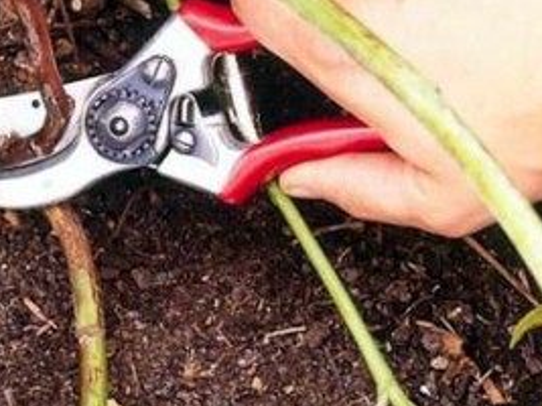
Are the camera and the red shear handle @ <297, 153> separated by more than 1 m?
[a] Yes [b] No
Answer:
[b]
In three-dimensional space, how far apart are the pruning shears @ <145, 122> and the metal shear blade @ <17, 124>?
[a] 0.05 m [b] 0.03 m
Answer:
[a]
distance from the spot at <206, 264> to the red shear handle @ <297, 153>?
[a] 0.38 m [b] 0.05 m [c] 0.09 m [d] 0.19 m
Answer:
[c]
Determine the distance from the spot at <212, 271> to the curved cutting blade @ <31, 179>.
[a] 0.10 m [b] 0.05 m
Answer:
[a]
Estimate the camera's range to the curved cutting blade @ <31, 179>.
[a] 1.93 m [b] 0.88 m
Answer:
[b]
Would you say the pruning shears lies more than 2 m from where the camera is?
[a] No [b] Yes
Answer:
[a]
